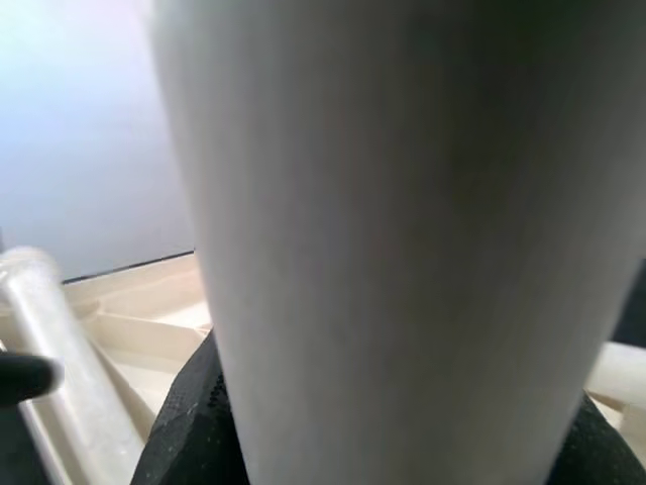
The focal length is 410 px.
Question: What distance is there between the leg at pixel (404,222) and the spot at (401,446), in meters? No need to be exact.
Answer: 0.03 meters

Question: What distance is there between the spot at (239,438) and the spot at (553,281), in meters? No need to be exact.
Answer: 0.05 meters

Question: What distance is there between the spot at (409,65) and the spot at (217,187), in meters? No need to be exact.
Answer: 0.03 meters

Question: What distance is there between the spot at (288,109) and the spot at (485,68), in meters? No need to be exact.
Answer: 0.02 meters

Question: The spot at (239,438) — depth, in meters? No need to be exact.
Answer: 0.07 meters

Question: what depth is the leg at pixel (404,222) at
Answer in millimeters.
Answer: 45 millimeters

